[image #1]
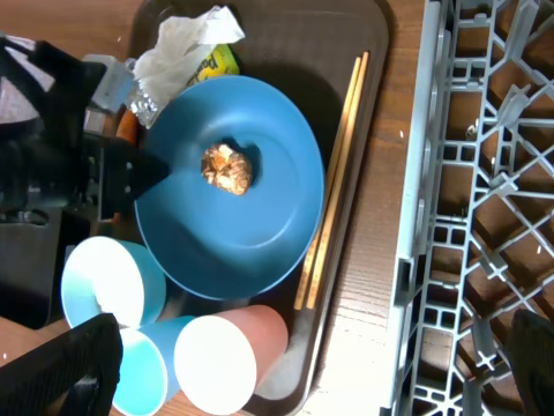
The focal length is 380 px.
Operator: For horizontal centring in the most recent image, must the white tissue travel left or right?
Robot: right
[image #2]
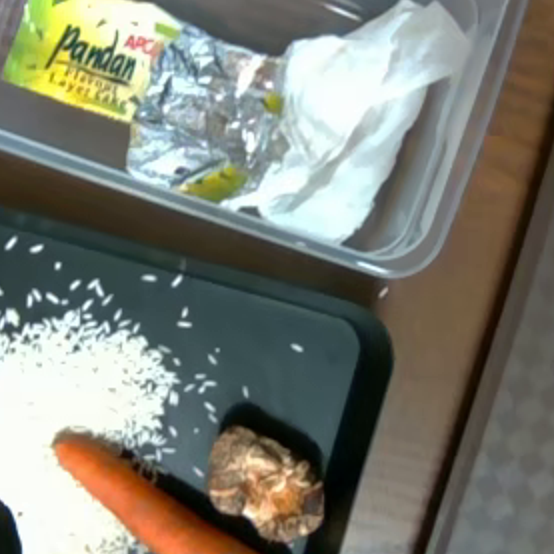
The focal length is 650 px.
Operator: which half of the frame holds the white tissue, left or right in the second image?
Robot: right
